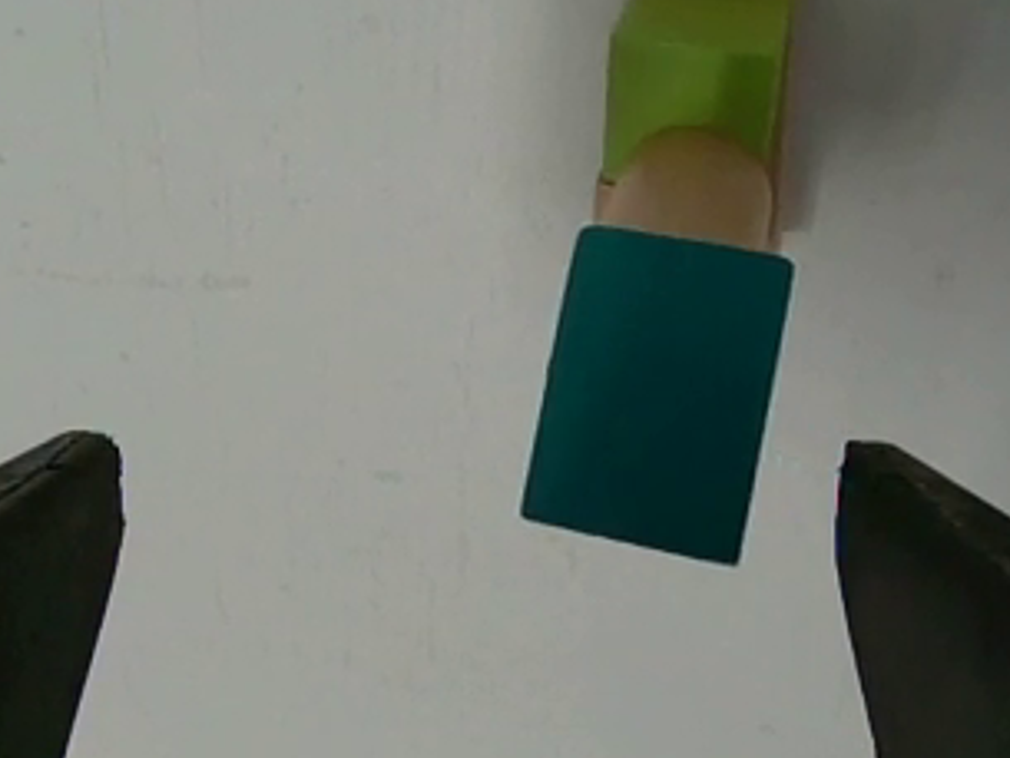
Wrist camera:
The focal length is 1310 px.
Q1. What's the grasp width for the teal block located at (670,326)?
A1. 2.5 centimetres

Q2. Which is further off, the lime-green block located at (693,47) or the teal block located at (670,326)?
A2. the lime-green block

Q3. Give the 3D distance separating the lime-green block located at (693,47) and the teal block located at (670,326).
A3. 5.8 centimetres

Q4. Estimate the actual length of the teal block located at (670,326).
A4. 3.6 centimetres

